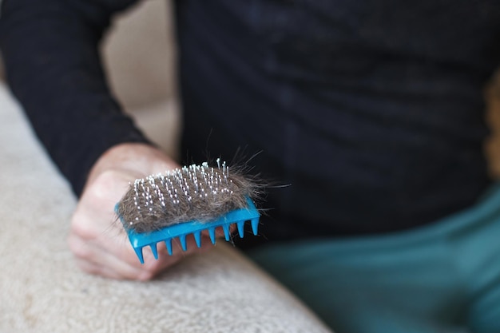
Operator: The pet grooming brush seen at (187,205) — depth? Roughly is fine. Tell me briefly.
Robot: Roughly 55 centimetres from the viewpoint.
